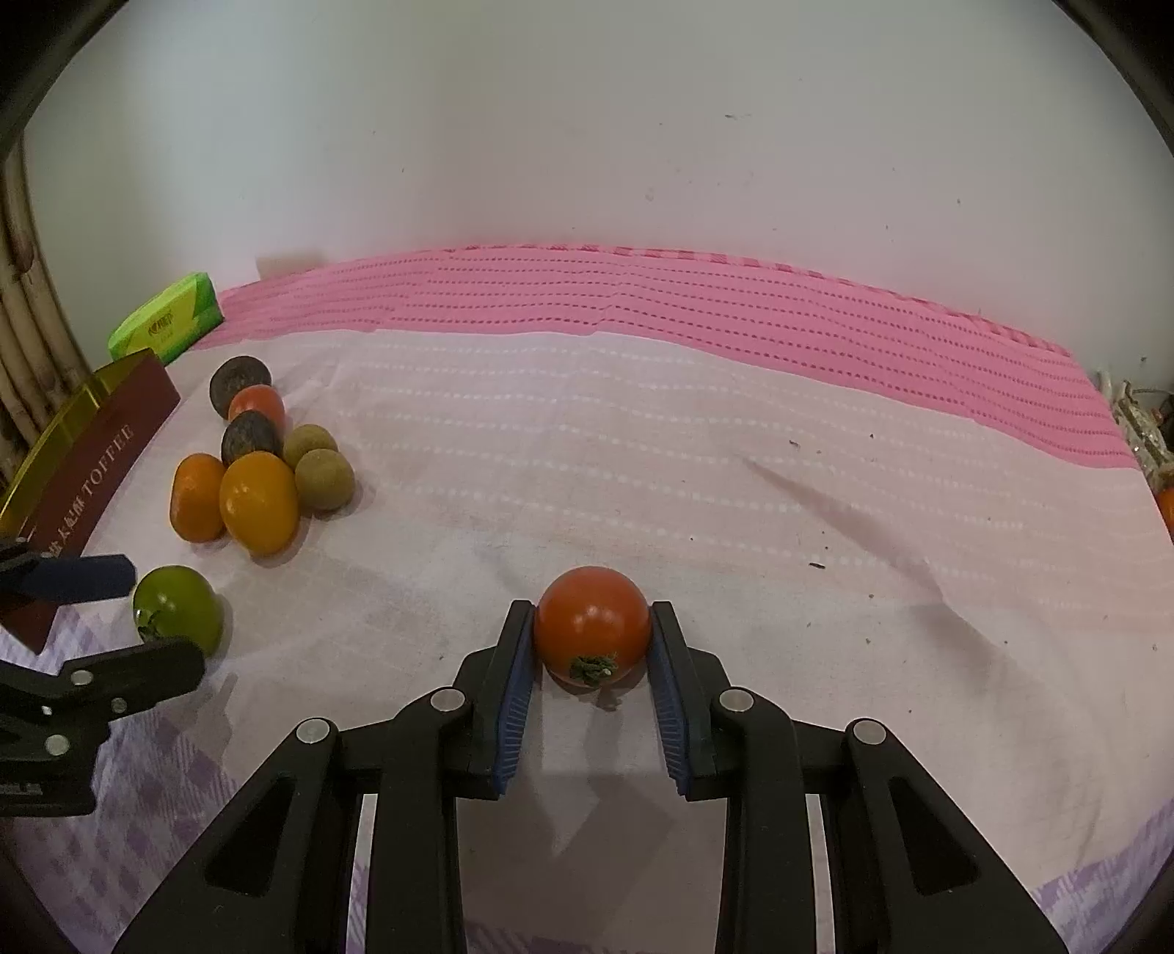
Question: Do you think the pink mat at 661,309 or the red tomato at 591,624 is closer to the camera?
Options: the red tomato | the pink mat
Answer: the red tomato

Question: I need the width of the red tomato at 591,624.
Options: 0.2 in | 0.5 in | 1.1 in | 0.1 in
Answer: 1.1 in

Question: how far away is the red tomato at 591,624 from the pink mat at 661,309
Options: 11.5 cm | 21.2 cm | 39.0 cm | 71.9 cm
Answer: 21.2 cm

